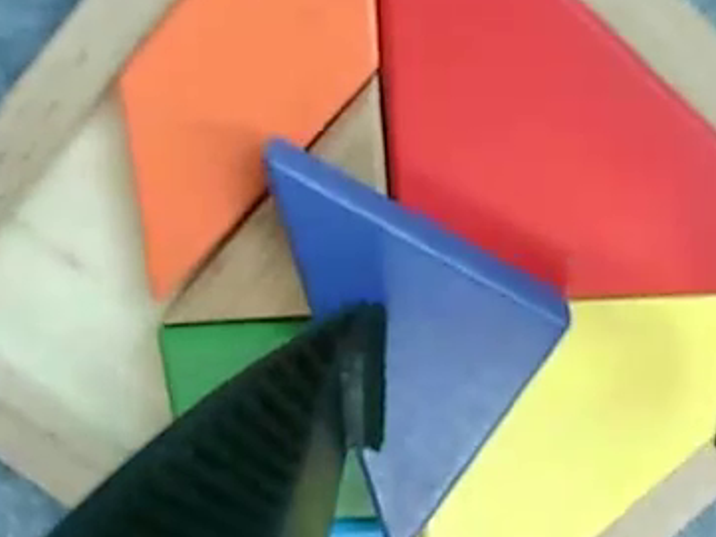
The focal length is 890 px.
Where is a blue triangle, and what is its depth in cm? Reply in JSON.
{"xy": [473, 322], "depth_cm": 12.0}
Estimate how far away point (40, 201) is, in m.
0.132
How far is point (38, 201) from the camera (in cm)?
13.2
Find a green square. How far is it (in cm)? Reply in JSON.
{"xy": [205, 355], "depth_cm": 13.1}
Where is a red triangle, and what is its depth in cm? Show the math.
Pixel: (540, 141)
Opposite edges: (444, 223), (619, 42)
Span in pixels = √((619 - 444)² + (223 - 42)²) = 252 px
True span ≈ 3.4 cm
Depth = focal length · true span / span in pixels = 890 · 3.4 / 252 = 12.0 cm
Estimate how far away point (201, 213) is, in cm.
12.4
